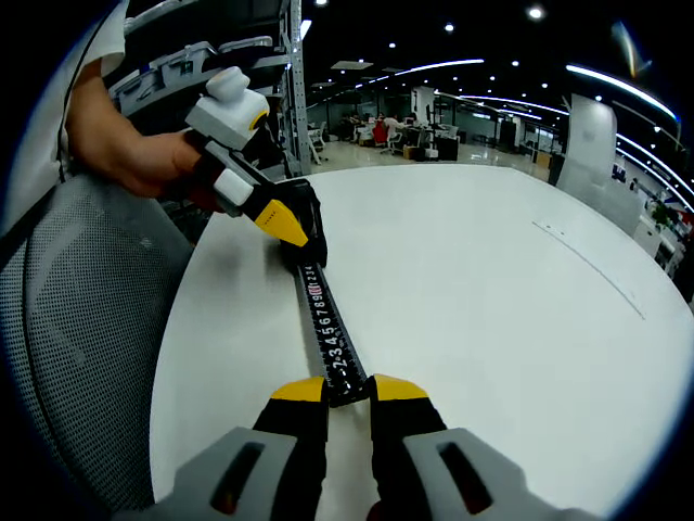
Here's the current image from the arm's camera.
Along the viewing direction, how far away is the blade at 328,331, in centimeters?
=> 15.4 cm.
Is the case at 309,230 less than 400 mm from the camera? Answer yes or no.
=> Yes.
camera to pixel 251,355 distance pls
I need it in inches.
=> 6.2 in.
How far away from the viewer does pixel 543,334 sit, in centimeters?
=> 14.8 cm.
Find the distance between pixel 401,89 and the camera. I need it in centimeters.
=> 478.8 cm.
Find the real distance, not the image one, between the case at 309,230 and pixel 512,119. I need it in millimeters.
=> 7384 mm.
